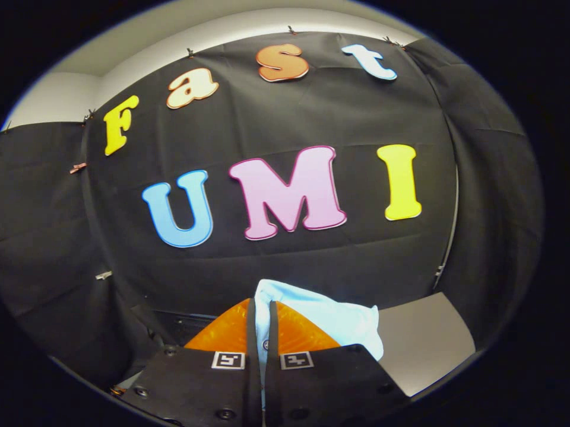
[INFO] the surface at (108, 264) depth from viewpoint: 707 millimetres.
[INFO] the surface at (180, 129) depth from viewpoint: 600 millimetres.
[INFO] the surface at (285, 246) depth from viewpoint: 673 millimetres.
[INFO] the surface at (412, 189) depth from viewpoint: 594 millimetres.
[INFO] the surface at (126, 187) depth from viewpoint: 648 millimetres.
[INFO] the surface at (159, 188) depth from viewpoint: 642 millimetres.
